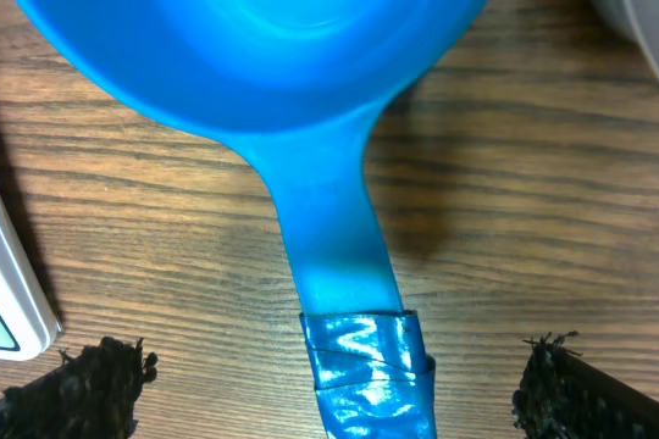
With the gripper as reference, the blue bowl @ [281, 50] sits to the left.
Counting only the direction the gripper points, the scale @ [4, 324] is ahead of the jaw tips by four centimetres.
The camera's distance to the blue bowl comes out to ten centimetres.
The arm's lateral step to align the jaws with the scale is twelve centimetres to the left.
